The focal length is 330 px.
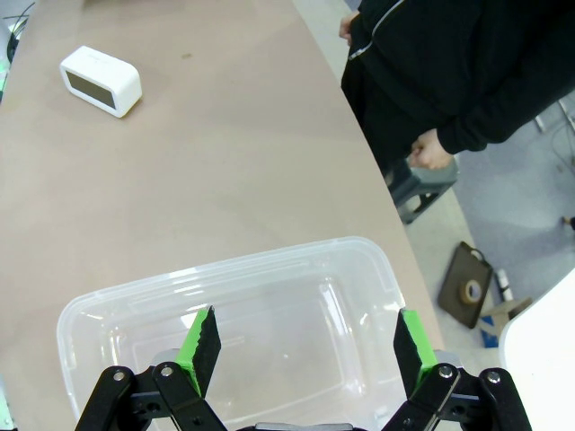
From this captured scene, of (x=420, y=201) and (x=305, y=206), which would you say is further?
(x=420, y=201)

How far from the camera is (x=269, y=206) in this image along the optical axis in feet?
1.38

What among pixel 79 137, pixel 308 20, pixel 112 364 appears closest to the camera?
pixel 112 364

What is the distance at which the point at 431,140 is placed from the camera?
61.6 centimetres

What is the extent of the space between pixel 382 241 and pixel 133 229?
12.97 inches

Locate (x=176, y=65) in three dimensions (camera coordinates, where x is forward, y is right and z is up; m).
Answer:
(0.468, -0.182, 0.256)

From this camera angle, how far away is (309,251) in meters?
0.31

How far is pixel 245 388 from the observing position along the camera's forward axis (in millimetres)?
338

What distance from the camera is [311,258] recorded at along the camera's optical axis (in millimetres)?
318

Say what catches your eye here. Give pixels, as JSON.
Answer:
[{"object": "clear plastic tub", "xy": [225, 269]}]

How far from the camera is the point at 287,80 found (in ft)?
1.64

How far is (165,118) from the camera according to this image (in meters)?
0.43

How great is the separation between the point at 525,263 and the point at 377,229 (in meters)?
1.87

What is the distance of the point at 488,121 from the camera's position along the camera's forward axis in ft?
1.61

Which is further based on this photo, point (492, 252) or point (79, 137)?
point (492, 252)

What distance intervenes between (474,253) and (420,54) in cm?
136.6

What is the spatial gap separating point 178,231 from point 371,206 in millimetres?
265

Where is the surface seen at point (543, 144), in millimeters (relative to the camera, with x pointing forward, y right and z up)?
(2148, 2208, 675)
